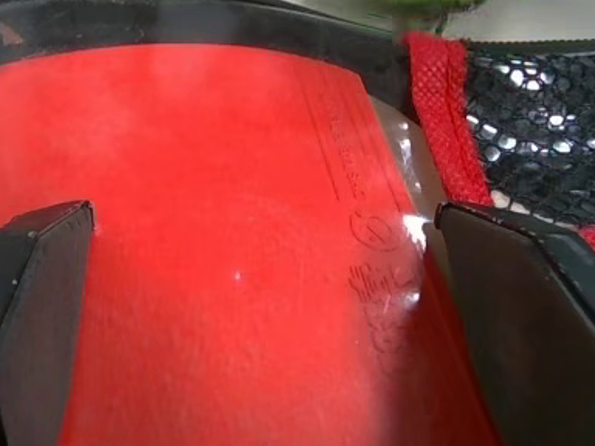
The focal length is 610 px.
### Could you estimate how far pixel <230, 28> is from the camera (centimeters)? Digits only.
12.9

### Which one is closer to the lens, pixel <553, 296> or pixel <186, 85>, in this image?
pixel <553, 296>

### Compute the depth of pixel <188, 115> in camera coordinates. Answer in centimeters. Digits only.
12.1

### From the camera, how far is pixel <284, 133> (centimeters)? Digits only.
12.1

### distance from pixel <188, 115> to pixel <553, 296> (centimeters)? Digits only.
7.5

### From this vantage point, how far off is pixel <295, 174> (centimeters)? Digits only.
11.7

